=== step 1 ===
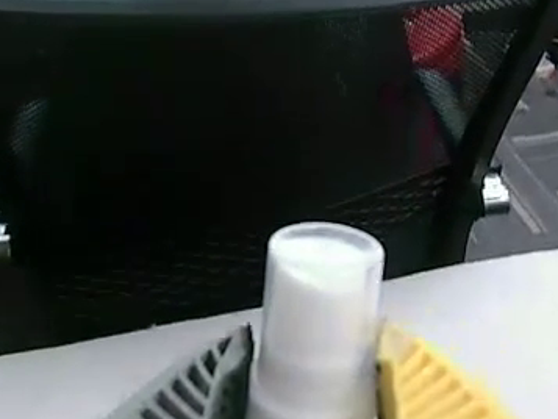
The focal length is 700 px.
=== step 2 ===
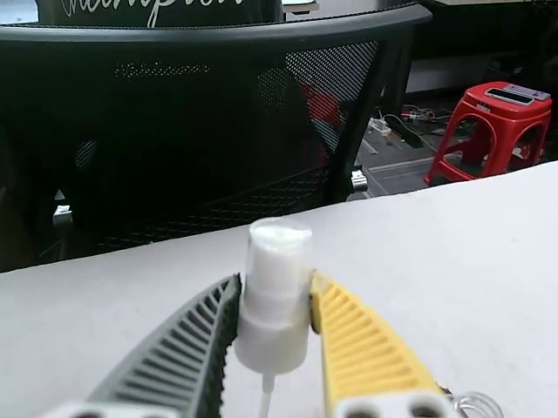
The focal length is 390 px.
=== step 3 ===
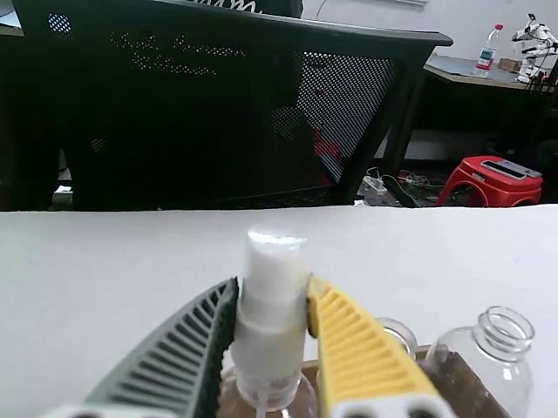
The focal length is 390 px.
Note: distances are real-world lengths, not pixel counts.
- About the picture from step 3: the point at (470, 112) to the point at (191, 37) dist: 2068 millimetres.
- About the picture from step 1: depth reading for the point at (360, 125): 557 millimetres.
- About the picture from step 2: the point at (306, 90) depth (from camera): 481 millimetres.
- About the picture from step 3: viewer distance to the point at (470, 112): 2104 millimetres.
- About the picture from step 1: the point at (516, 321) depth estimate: 425 millimetres.
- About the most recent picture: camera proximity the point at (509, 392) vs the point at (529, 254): The point at (509, 392).
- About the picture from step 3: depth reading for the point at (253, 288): 119 millimetres.
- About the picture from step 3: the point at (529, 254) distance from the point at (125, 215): 416 millimetres.
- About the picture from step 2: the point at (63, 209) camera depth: 627 millimetres.
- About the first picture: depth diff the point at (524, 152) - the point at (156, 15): 1322 millimetres.
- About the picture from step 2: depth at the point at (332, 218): 422 millimetres.
